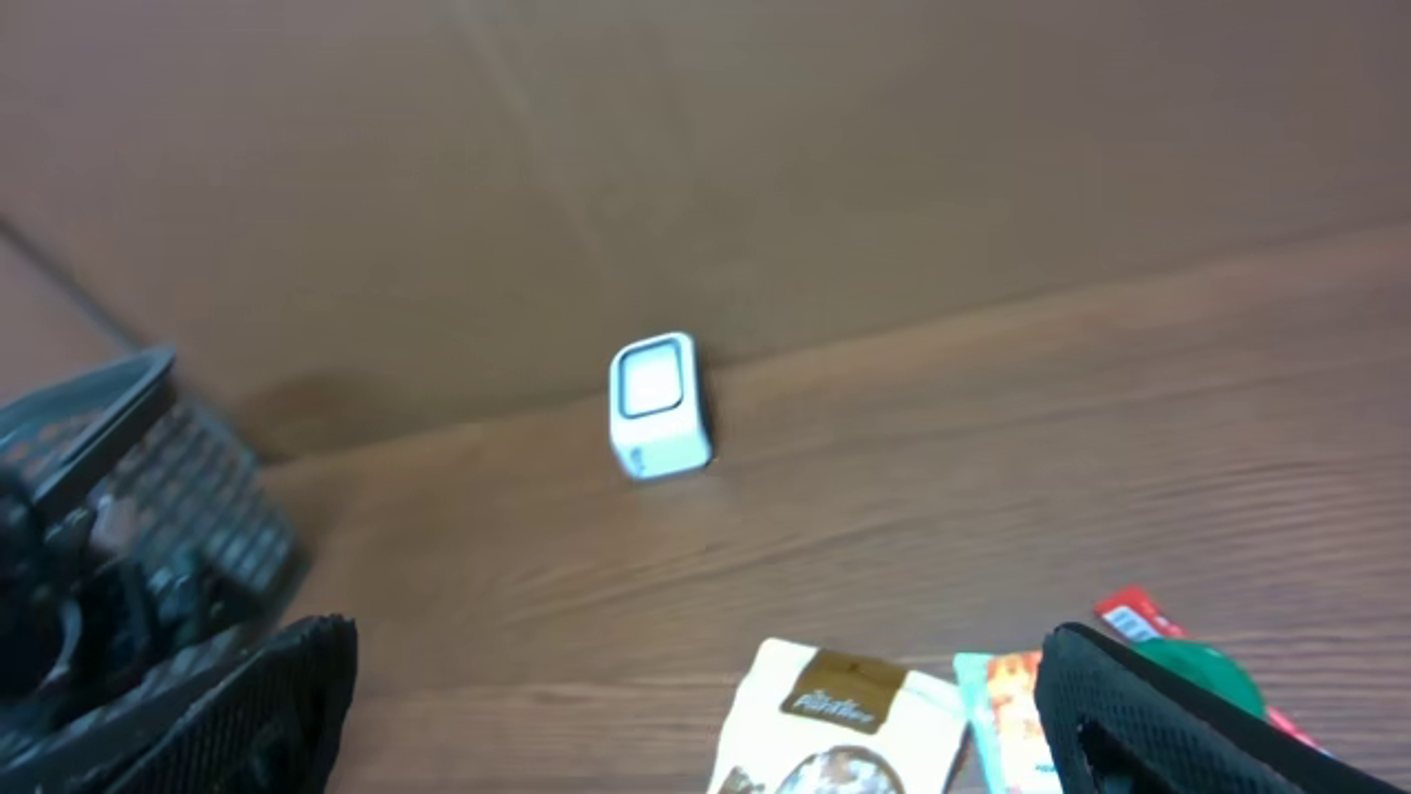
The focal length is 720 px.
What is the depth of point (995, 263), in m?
0.703
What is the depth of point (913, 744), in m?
0.427
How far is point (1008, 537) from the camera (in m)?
0.530
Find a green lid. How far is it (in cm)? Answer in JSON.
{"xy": [1207, 664], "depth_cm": 35.1}
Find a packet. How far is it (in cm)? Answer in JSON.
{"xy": [845, 724], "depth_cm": 45.0}
